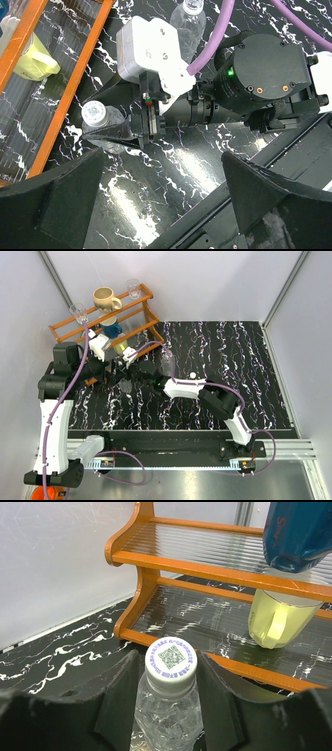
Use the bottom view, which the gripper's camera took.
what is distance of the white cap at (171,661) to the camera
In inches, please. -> About 5 in.
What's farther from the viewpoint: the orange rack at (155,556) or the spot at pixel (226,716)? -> Probably the orange rack at (155,556).
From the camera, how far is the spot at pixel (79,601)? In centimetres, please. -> 48 cm or so.
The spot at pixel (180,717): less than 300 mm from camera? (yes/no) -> Yes.
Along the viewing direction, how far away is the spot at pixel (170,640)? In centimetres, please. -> 14 cm or so.
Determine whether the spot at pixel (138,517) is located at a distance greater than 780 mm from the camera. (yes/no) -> No.
